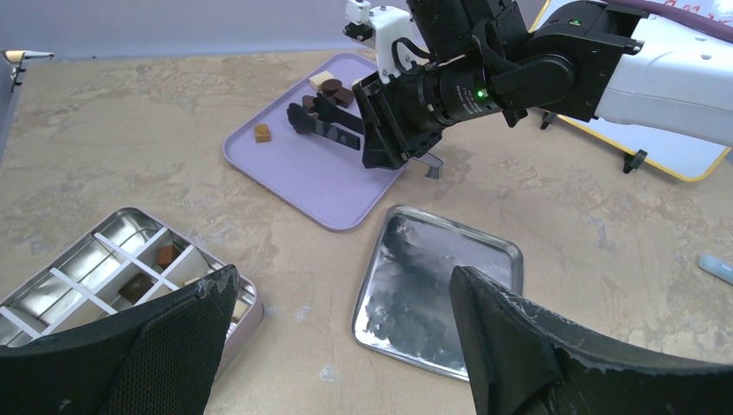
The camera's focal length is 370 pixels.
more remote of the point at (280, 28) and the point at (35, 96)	the point at (280, 28)
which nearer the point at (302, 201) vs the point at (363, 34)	the point at (363, 34)
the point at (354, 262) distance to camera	449 mm
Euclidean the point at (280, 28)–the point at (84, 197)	396 mm
